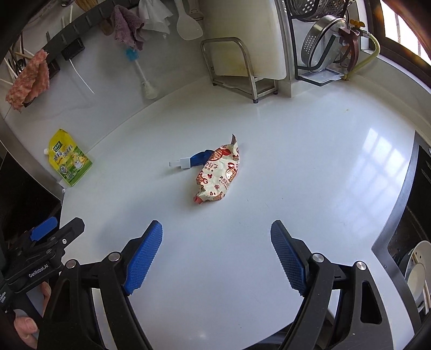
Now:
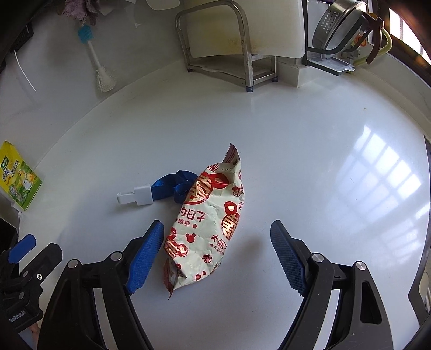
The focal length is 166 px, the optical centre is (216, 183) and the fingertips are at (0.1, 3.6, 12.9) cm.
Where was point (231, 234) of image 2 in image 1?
[230, 178]
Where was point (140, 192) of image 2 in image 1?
[183, 160]
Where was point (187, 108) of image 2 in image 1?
[212, 114]
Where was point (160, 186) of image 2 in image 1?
[195, 158]
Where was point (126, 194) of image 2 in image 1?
[174, 161]
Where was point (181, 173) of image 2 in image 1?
[207, 151]
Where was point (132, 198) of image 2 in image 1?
[178, 164]
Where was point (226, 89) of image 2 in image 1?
[239, 101]
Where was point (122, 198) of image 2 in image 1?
[172, 163]
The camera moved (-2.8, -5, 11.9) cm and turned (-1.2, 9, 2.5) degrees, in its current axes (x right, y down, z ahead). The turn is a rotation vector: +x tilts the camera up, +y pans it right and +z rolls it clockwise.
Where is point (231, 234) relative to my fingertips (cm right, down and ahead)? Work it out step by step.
Same point in image 1: (230, 178)
Lens distortion: small
With the camera's turn undone = (230, 178) rotated by (1.2, -9, -2.5) degrees = (204, 174)
Disparity in y = 174 - 234 = -60 px
Pixels from centre = 174 - 183 = -9 px
Depth = (focal length * move down - pixels from centre * move ahead) / disparity = (166 * (-5) - (-9) * 11.9) / (-60) = (-830 - (-107.1)) / (-60) = -722.9 / (-60) = 12.0 cm
Right of the camera = (x - centre x) * depth / focal length = (231 - 216) * 12.0 / 166 = 1.1 cm
Down from the camera = (y - centre y) * depth / focal length = (234 - 183) * 12.0 / 166 = 3.7 cm
Offset = (right, down, depth) - fingertips = (1.1, 3.7, 12.0) - (0.1, 3.6, 12.9) = (1.0, 0.1, -0.9) cm
Between the fingers? yes
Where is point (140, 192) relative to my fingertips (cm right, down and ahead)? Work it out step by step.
Same point in image 1: (183, 160)
Lens distortion: small
With the camera's turn undone = (183, 160) rotated by (1.2, -9, -2.5) degrees = (154, 157)
Disparity in y = 157 - 192 = -35 px
Pixels from centre = 157 - 183 = -26 px
Depth = (focal length * move down - pixels from centre * move ahead) / disparity = (166 * (-5) - (-26) * 11.9) / (-35) = (-830 - (-309.4)) / (-35) = -520.6 / (-35) = 14.9 cm
Right of the camera ~ -7.4 cm
Down from the camera ~ 0.9 cm
Offset = (right, down, depth) - fingertips = (-7.4, 0.9, 14.9) - (0.1, 3.6, 12.9) = (-7.5, -2.7, 2.0) cm
Between the fingers? no
